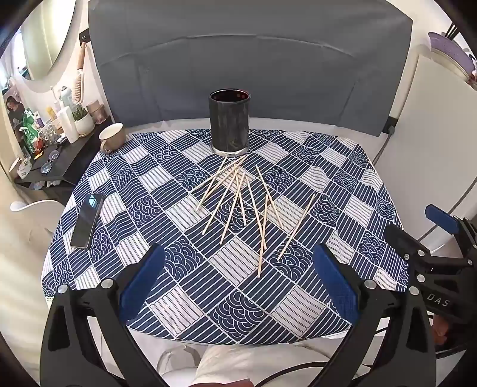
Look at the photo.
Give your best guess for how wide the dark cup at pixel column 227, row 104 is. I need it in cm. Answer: 9.7 centimeters
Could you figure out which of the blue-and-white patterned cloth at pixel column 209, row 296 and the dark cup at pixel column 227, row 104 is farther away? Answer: the dark cup
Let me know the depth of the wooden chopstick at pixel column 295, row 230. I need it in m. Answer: 0.358 meters
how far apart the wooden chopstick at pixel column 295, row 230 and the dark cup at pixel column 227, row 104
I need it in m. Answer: 0.316 meters
